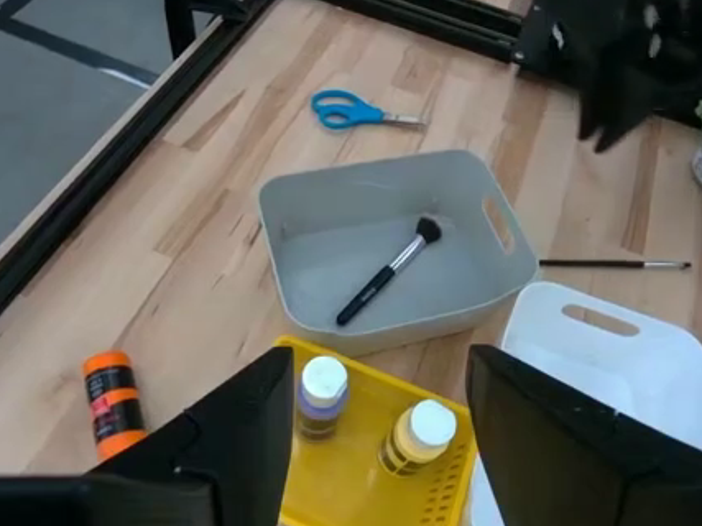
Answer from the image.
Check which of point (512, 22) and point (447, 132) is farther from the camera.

point (512, 22)

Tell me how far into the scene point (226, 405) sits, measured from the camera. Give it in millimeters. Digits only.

75

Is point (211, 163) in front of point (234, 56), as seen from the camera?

yep

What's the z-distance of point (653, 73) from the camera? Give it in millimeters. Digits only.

295

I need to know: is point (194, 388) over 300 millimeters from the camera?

yep

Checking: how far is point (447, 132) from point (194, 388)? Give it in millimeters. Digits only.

375

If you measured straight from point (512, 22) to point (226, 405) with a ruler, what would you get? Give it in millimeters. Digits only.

715

